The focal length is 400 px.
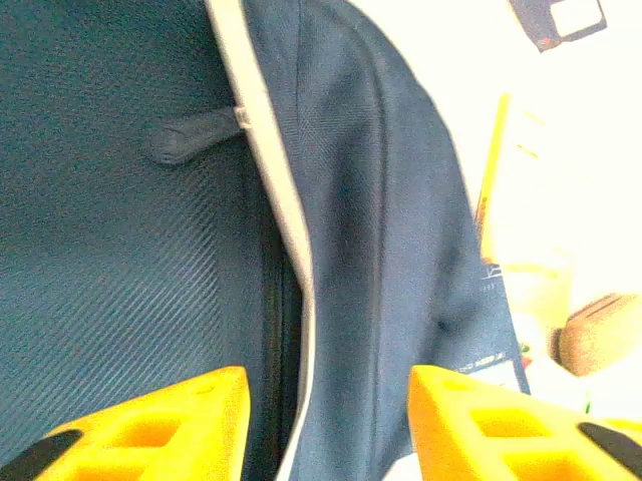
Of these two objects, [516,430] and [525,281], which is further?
[525,281]

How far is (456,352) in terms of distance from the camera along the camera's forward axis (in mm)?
328

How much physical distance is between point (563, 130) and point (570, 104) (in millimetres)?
35

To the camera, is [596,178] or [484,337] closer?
[484,337]

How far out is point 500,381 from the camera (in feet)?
1.13

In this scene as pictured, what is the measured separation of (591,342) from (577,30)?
1.134 ft

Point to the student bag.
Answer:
(381, 251)

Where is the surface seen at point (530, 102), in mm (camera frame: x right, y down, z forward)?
(218, -144, 409)

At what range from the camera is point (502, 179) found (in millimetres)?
386

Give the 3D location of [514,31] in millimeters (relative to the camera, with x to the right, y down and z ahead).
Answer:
(195, -211, 395)

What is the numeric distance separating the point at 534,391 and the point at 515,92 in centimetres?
30.7

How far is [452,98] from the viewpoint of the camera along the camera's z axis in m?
0.36

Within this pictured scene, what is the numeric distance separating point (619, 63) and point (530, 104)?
0.649ft

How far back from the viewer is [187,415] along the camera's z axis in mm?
72

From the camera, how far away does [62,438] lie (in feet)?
0.22

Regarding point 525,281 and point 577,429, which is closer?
point 577,429

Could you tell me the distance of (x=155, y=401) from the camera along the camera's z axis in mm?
76

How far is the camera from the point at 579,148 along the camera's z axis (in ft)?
1.48
